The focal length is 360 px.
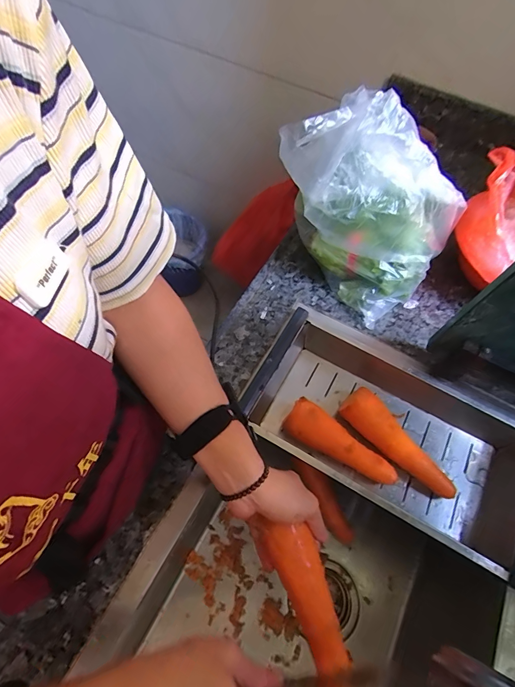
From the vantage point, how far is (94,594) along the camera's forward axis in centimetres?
38.0

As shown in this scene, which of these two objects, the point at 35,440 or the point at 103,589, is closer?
the point at 35,440

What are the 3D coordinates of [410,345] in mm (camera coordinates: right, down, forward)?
(229, 2, 541)

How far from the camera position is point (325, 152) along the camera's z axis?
400 mm

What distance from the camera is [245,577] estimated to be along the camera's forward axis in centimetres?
56.6

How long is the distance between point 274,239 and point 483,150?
61.2 centimetres

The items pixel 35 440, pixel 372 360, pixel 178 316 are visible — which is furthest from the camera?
pixel 372 360

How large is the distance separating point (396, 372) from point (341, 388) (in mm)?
84

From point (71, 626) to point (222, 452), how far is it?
0.25 m

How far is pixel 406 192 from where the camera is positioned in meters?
0.41

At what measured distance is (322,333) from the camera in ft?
1.79

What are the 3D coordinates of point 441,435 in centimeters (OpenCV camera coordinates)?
(27.4, 13.8, 54.0)

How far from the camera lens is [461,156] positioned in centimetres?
79.1

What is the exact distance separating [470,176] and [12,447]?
3.175ft

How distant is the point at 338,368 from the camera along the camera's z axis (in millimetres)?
584

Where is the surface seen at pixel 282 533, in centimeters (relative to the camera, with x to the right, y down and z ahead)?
(2.4, 18.8, 35.7)

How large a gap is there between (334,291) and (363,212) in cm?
15.9

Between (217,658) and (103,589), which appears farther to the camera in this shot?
(103,589)

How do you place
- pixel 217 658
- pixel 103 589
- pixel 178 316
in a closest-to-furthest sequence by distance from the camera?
pixel 217 658, pixel 178 316, pixel 103 589

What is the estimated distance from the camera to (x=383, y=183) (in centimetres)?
40.8

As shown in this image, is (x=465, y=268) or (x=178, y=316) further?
(x=465, y=268)

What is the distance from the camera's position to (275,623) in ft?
1.77

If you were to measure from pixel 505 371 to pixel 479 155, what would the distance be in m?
0.56
